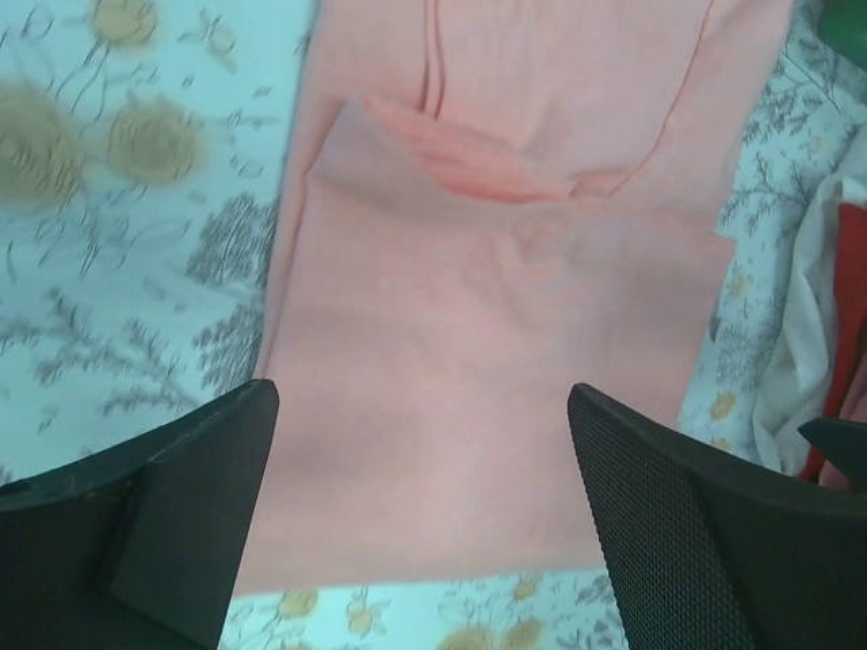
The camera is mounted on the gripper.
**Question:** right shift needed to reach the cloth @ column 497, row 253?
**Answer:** yep

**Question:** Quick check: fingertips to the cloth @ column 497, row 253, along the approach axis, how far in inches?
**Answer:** 3.9

